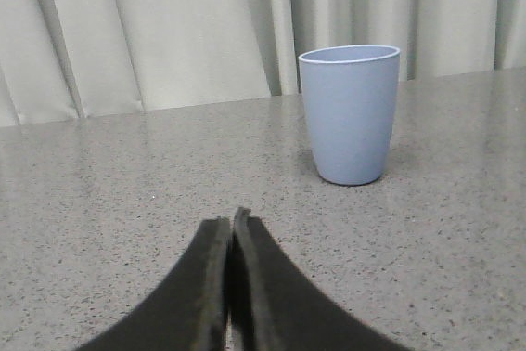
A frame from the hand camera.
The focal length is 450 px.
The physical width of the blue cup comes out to 2.7 inches.
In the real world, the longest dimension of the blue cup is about 4.8 inches.
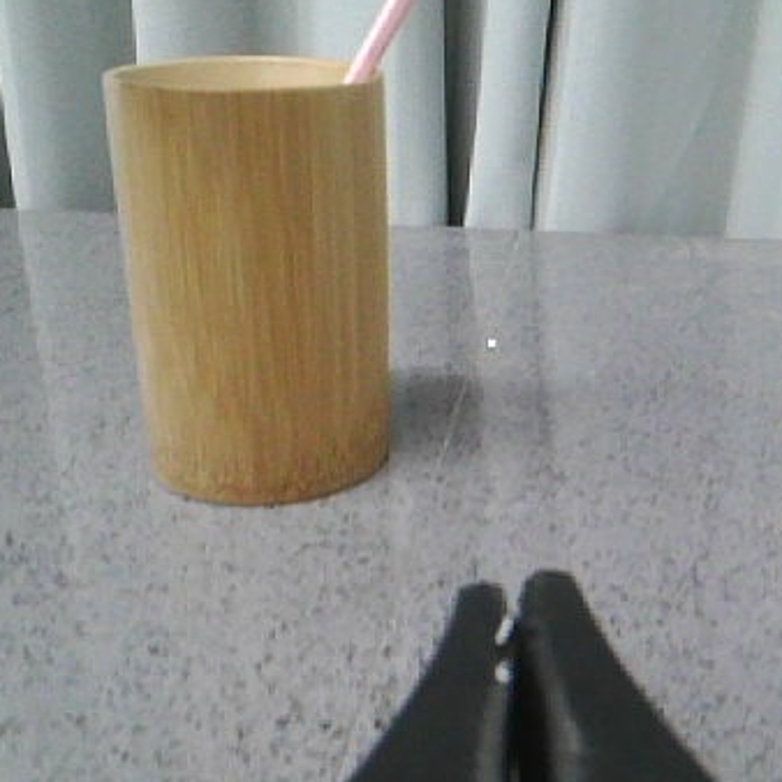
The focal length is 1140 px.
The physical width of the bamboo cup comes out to 3.1 inches.
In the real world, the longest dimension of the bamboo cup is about 5.8 inches.
